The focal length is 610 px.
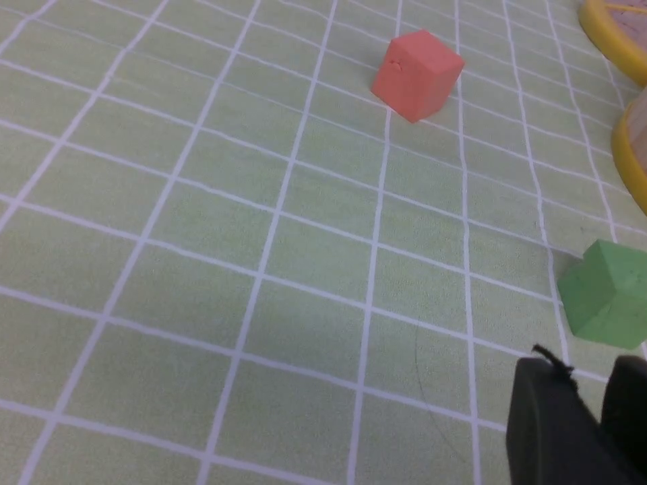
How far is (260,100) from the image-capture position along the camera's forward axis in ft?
1.075

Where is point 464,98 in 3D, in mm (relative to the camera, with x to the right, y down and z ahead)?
(93, -96, 401)

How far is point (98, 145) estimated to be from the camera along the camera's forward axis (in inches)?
10.56

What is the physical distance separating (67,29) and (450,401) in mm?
258

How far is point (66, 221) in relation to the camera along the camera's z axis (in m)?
0.237

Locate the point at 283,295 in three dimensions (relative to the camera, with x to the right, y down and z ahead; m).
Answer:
(-0.016, 0.021, 0.245)

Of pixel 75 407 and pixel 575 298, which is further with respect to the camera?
pixel 575 298

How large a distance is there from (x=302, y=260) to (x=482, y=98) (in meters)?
0.213

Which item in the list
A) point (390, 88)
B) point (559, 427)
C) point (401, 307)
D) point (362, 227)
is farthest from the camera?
point (390, 88)

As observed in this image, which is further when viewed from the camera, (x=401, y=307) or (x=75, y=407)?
(x=401, y=307)

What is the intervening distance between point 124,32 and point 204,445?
23.0cm

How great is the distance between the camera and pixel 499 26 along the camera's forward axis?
498 mm

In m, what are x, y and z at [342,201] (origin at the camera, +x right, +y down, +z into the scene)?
(0.009, -0.020, 0.294)

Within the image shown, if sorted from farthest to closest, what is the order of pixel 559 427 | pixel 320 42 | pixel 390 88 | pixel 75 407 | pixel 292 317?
pixel 320 42 > pixel 390 88 > pixel 292 317 > pixel 75 407 > pixel 559 427

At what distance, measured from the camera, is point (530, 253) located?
0.313 metres

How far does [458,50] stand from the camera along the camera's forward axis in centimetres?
44.5

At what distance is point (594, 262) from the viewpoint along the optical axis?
0.279 meters

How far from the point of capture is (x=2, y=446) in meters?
0.178

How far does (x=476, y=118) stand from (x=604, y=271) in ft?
0.494

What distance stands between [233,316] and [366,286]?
62mm

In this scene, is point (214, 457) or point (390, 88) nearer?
point (214, 457)

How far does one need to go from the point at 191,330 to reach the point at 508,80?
0.319 m

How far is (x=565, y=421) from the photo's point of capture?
0.091 meters
